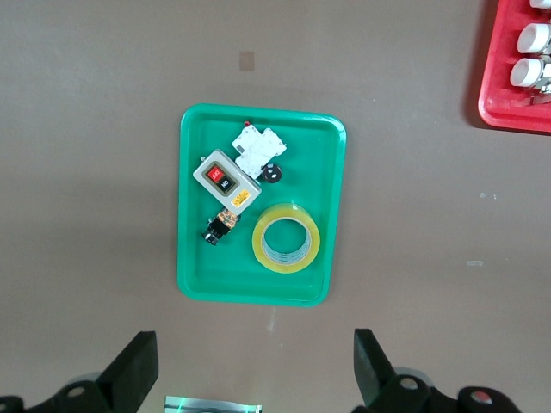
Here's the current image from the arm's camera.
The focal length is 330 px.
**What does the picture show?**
A green tray holding a roll of tape and some electrical parts sits on a grey-brown surface, with a red tray in the corner and black gripper fingers below.

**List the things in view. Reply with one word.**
Trays

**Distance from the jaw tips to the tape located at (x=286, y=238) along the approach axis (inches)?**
around 17.0 inches

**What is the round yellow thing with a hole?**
A roll of tape

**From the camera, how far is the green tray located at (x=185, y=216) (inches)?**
around 21.7 inches

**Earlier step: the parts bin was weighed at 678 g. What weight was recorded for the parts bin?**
The parts bin was weighed at 678 g.

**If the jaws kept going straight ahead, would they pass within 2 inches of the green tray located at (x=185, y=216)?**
no

